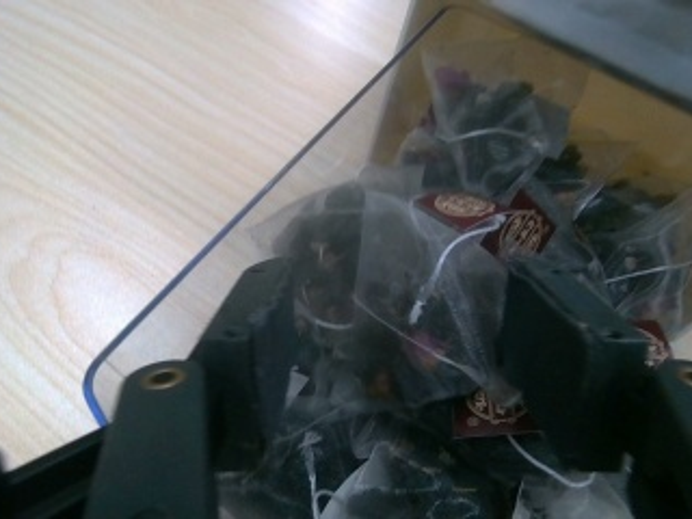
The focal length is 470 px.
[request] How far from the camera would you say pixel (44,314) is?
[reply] It's 15.5cm away.
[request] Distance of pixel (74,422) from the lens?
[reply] It's about 13.7cm away.
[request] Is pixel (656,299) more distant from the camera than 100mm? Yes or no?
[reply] Yes.
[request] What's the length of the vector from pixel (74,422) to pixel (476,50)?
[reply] That's roughly 16.2cm.
